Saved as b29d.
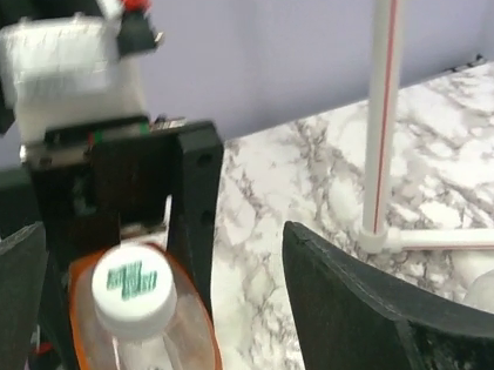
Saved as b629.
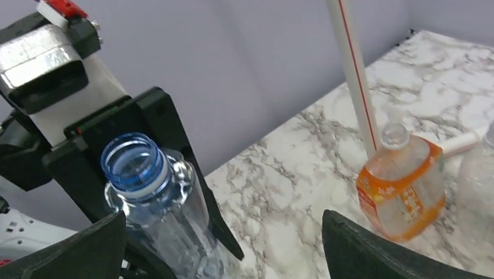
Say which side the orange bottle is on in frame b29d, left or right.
left

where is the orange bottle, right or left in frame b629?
right

